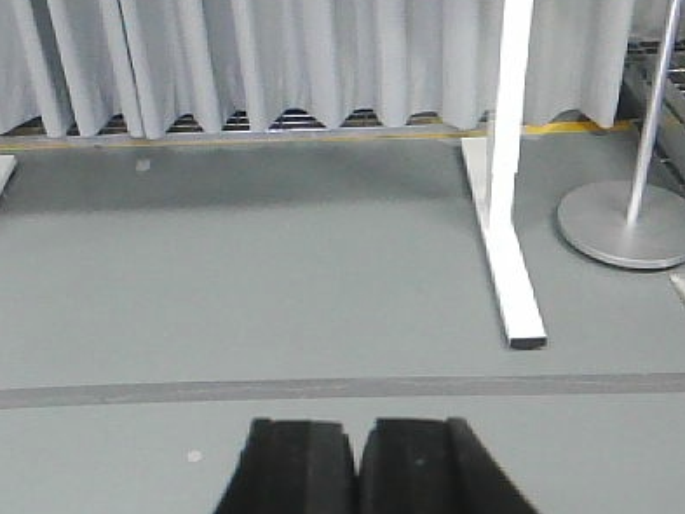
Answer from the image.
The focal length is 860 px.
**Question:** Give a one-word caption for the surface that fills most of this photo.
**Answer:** Floor

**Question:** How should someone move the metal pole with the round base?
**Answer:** Hold the pole upright and keep its base level so it doesn't tip over.

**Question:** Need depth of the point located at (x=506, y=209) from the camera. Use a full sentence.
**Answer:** The distance from the camera to the point located at (x=506, y=209) comes out to 5.4 feet.

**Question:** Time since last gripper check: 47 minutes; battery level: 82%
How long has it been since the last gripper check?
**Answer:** It has been 47 minutes since the last gripper check.

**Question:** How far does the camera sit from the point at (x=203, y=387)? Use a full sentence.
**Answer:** Relative to the camera, the point at (x=203, y=387) sits at a depth of 4.6 feet.

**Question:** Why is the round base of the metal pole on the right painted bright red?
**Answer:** It isn't red; it's grey.

